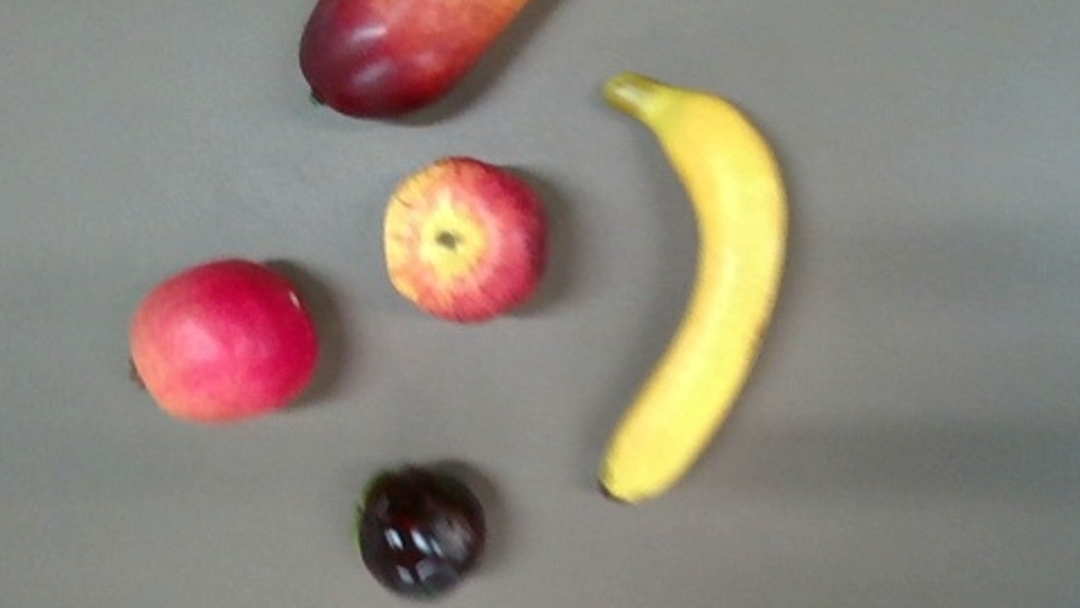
[request] In the real world, how wide is the oval fruit at (421, 519)? Round it.
[reply] 0.06 meters
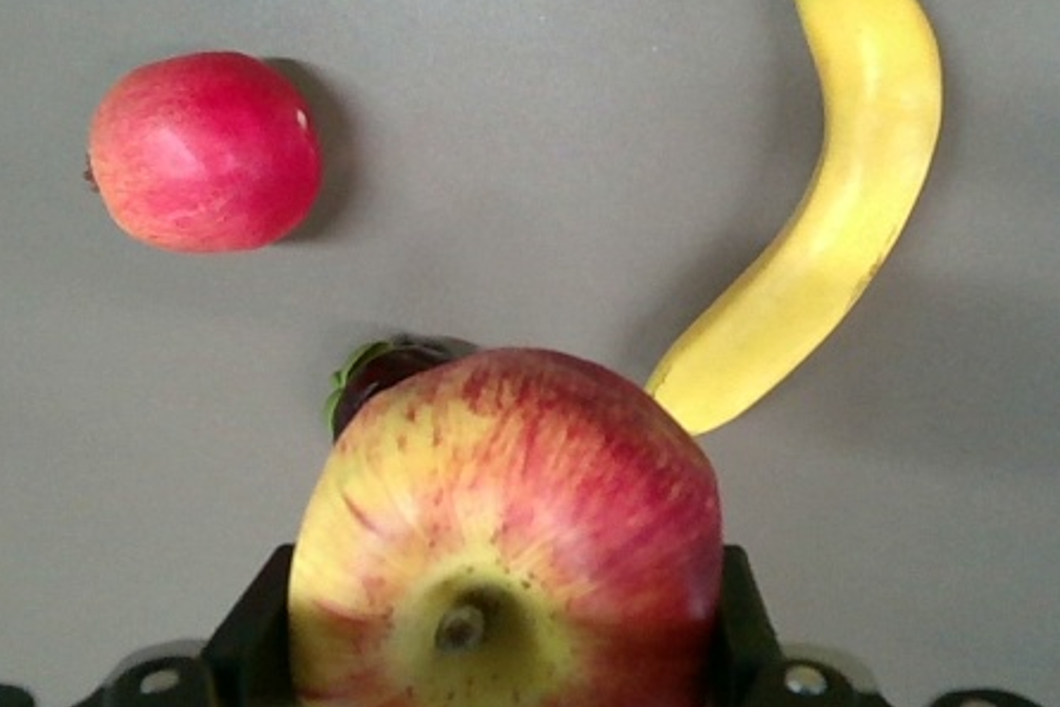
[request] In the real world, how wide is the plain red round fruit at (206, 163)? Round it.
[reply] 0.08 meters
